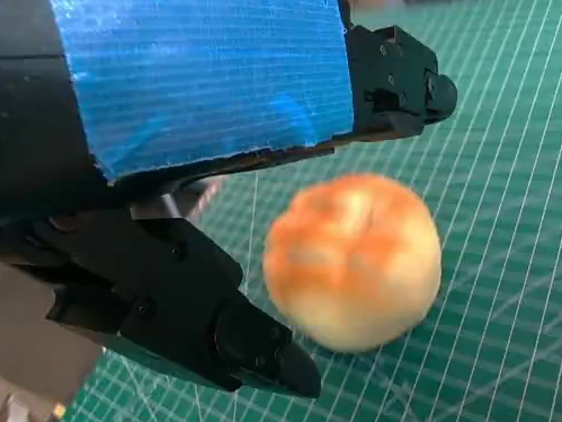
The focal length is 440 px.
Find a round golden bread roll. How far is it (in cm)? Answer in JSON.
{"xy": [351, 258], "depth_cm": 16.3}
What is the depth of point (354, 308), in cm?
16.3
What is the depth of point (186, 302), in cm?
8.4
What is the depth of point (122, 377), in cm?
23.1
